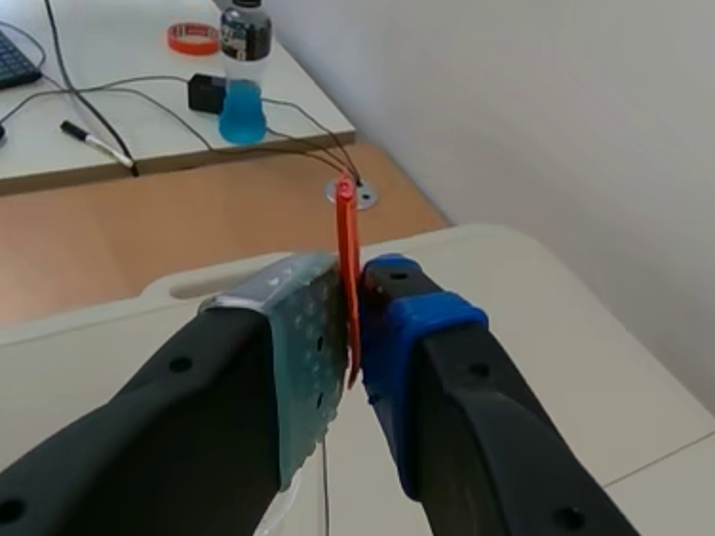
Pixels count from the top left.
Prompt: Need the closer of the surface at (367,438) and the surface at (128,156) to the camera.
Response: surface at (367,438)

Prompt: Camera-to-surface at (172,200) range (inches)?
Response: 39.8

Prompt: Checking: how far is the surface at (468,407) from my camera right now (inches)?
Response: 3.2

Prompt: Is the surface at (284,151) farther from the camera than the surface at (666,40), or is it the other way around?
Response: surface at (284,151)

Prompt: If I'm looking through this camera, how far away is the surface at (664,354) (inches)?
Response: 30.0

